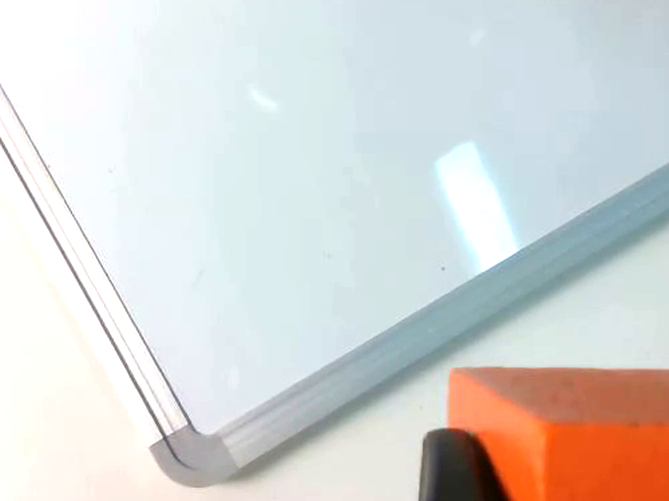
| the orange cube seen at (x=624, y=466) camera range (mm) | 90 |
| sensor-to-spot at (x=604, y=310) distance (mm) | 349 |
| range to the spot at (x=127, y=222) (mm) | 330 |
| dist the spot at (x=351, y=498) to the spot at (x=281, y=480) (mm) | 28 |
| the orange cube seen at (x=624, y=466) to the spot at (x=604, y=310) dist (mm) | 272 |
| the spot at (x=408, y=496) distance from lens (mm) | 324 |
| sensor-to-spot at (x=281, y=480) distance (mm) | 320 |
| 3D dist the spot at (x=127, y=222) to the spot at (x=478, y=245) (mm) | 144 |
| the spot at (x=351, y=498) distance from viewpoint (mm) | 321 |
